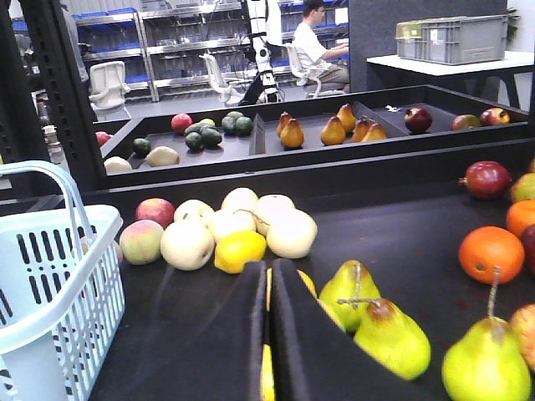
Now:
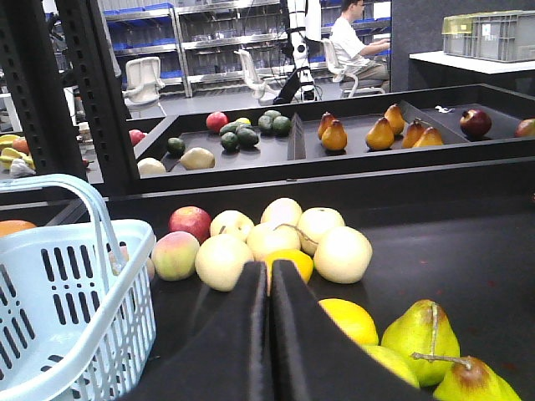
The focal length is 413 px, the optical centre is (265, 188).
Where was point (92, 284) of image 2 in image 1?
[65, 265]
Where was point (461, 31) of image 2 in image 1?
[412, 36]
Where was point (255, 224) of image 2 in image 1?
[215, 211]
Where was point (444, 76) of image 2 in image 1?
[398, 78]
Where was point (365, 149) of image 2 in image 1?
[320, 145]
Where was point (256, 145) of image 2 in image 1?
[219, 144]
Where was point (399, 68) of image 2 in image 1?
[358, 71]
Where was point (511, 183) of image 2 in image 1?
[442, 170]
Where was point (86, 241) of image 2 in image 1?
[59, 225]
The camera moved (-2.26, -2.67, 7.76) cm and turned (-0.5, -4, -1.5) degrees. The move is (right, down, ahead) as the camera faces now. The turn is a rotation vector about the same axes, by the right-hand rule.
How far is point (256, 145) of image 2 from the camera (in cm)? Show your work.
Match in image 1: (219, 144)
Lens distortion: small
Corrected for the turn = (219, 144) rotated by (0.5, 4, 1.5) degrees = (249, 140)
Parallax in x = 249 − 256 = -7 px, too small to triangulate
Depth ≈ 135.8 cm
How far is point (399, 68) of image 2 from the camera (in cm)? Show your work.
Match in image 1: (358, 71)
Lens distortion: small
Corrected for the turn = (358, 71) rotated by (0.5, 4, 1.5) degrees = (392, 68)
Parallax in x = 392 − 399 = -7 px, too small to triangulate
Depth ≈ 297.3 cm
